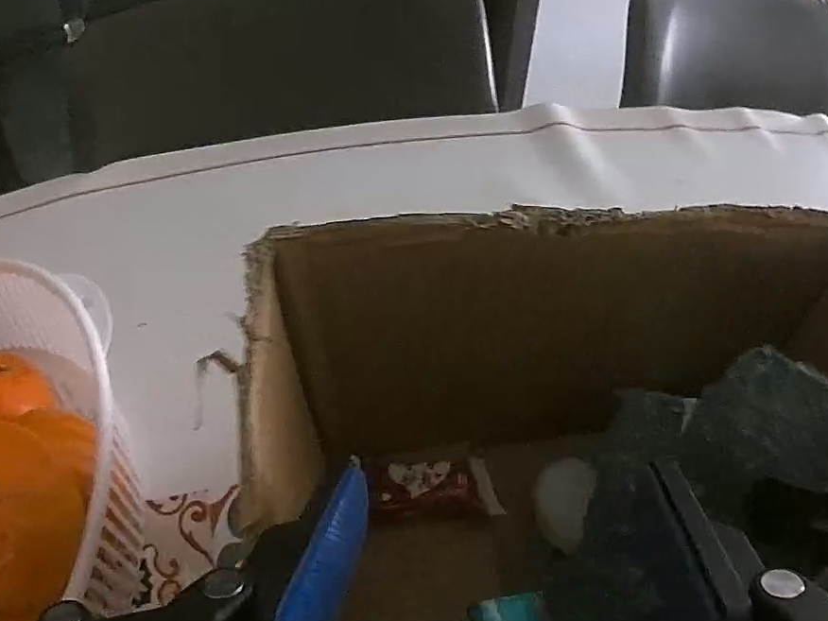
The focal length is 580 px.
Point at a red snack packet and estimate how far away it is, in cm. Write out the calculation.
Location: (441, 486)
Edges: (433, 460), (435, 518)
Span in pixels = √((435 - 433)² + (518 - 460)²) = 58 px
Actual span ≈ 2.5 cm
Depth = focal length · actual span / span in pixels = 580 · 2.5 / 58 = 25.0 cm
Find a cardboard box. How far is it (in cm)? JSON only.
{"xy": [415, 333], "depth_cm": 19.7}
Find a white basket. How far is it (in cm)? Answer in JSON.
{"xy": [32, 316], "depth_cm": 23.6}
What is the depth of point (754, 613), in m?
0.070
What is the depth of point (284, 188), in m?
0.395
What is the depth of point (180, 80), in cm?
38.9
